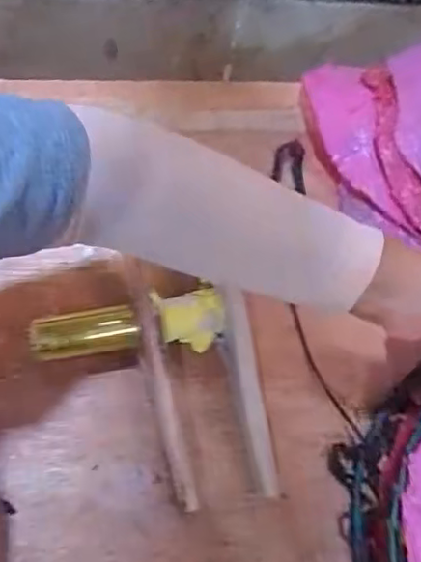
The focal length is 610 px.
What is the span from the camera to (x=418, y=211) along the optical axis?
1.844 ft

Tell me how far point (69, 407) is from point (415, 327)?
0.259 metres

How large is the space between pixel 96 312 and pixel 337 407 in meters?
0.208

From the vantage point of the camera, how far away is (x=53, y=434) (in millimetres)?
470

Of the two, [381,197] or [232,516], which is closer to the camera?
[232,516]

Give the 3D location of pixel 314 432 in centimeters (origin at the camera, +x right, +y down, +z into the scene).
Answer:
(7.6, 11.7, 50.7)

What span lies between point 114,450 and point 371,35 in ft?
2.469

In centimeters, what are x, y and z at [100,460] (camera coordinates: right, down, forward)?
(-8.7, 13.7, 47.0)

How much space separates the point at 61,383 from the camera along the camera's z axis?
1.595ft

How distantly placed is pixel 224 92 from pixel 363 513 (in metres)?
0.402

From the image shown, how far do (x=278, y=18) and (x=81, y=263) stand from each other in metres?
0.580

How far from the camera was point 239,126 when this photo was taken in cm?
62.1

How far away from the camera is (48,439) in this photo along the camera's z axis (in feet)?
1.534

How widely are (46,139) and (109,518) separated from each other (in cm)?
29.1

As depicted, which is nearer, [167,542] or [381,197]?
[167,542]

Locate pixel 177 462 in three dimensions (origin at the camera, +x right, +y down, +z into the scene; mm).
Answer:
(-27, 129, 449)

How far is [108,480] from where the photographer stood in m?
0.466

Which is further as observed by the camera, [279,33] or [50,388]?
[279,33]

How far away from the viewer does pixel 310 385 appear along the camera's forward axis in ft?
1.708

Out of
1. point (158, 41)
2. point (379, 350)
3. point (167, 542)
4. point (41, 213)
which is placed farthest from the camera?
point (158, 41)

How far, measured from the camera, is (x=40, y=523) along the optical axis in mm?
444

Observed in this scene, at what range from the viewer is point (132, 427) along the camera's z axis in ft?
1.582

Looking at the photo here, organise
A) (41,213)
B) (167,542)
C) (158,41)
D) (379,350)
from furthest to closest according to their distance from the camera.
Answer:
(158,41), (379,350), (167,542), (41,213)
